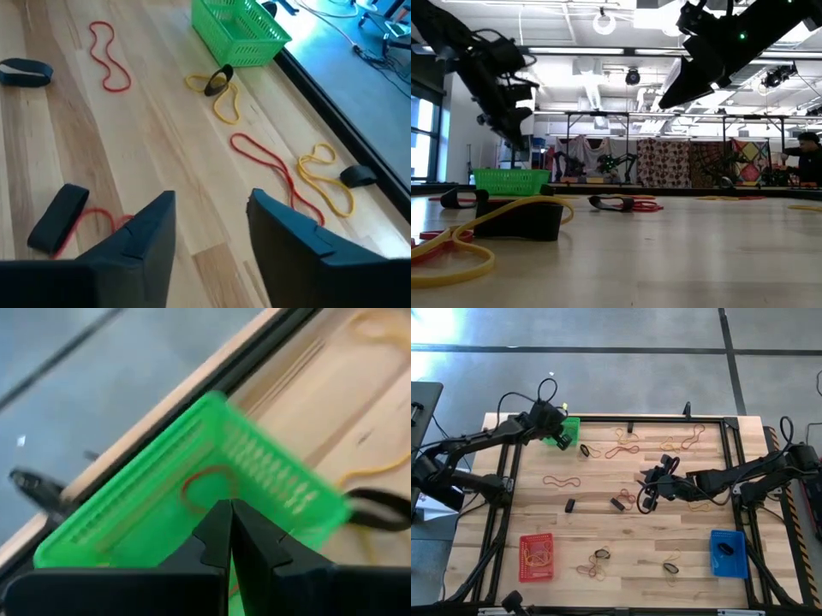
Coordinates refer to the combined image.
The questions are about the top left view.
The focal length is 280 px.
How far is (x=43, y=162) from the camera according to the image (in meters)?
0.253

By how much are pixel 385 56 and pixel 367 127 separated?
127.9cm

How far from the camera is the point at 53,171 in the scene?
0.821 ft

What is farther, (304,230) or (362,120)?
(362,120)

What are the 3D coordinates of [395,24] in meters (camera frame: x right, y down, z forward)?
(1.990, -1.360, 3.007)

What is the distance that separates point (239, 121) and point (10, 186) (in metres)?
0.264

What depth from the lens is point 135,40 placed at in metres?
0.406

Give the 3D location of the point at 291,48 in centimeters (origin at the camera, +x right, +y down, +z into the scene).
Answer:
(73.7, -91.1, 243.1)

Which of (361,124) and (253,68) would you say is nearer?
(253,68)

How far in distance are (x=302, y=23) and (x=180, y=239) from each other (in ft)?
10.074

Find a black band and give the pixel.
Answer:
(57, 217)

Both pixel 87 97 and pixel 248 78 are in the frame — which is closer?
pixel 87 97

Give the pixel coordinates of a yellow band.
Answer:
(228, 98)

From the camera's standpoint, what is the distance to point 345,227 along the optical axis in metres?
0.317

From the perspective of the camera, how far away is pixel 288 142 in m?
0.372

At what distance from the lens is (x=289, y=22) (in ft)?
8.965

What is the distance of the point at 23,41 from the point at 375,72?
2962 mm

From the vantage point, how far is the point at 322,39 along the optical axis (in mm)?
2710

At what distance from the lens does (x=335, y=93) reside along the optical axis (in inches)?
86.34
